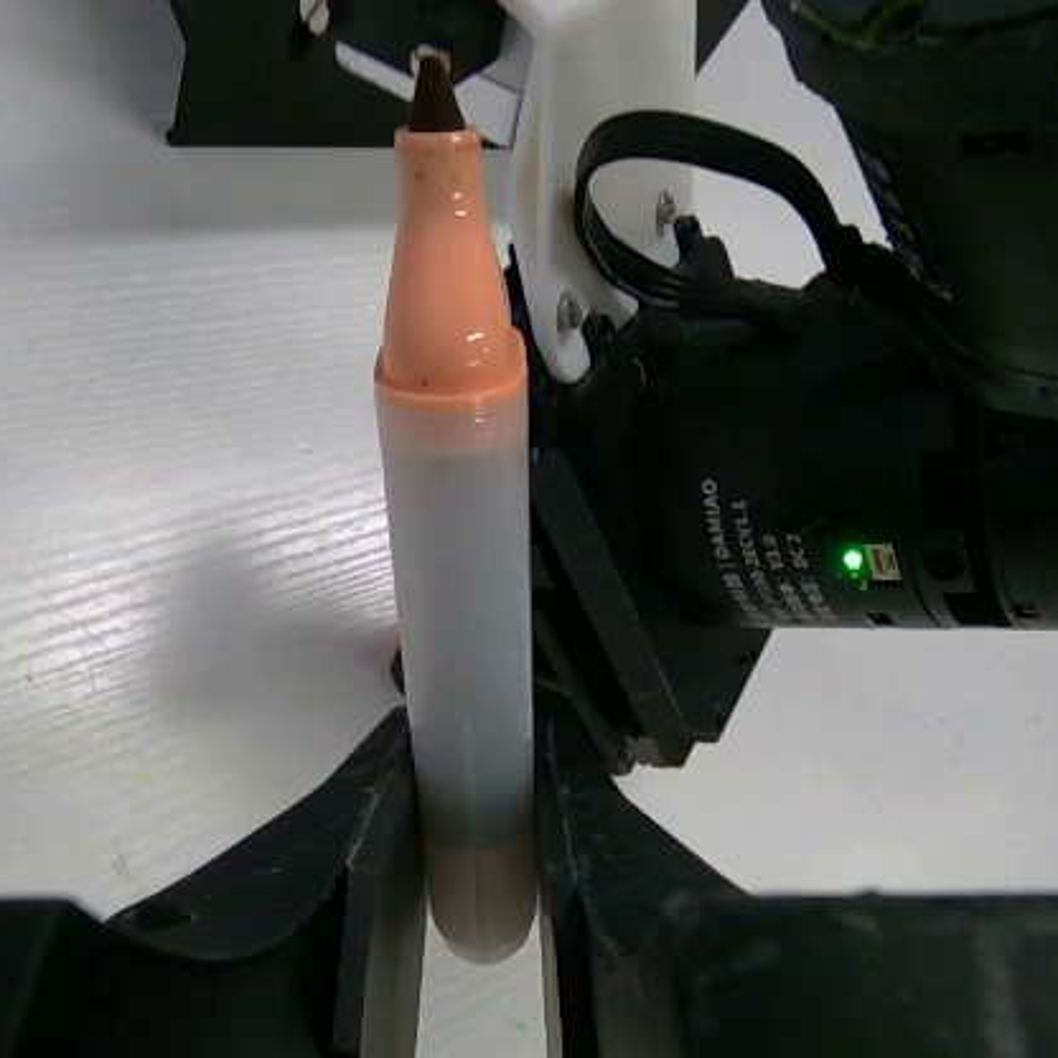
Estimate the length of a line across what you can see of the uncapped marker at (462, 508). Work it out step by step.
True size ≈ 1.4 cm
Edges: (387, 512), (527, 505)
Size in pixels = √((527 − 387)² + (512 − 505)²) = 140 px
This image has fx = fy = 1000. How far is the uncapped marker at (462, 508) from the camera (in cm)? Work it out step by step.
Distance from the camera = focal length × true size / size in pixels = 1000 × 1.4 / 140 = 10.0 cm
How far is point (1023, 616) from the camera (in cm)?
14.9
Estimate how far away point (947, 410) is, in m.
0.141
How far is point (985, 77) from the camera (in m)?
0.080
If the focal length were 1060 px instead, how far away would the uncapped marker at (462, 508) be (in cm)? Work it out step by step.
Distance from the camera = focal length × true size / size in pixels = 1060 × 1.4 / 140 = 10.6 cm
